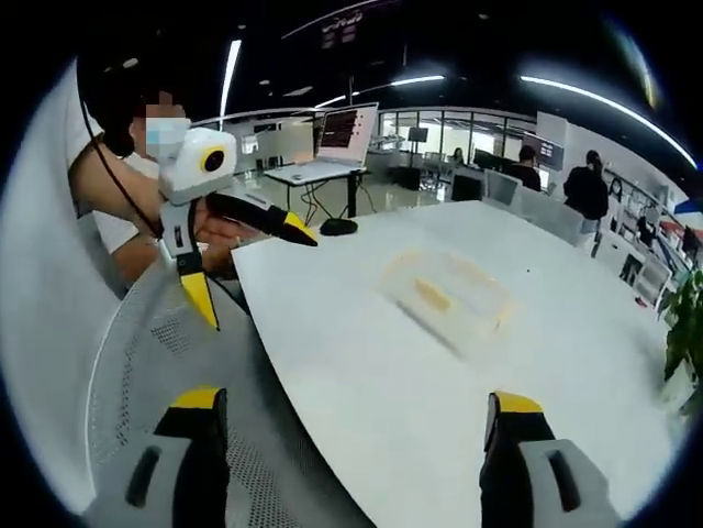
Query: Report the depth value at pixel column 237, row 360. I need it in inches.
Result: about 9.7 in
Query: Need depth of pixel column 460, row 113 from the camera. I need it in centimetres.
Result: about 384.7 cm
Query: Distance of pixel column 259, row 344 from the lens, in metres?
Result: about 0.317 m
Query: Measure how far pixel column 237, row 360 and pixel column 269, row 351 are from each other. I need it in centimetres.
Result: about 4.9 cm
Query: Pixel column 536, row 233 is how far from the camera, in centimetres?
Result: about 72.5 cm
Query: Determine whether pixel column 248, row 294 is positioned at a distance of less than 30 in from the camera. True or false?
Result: true
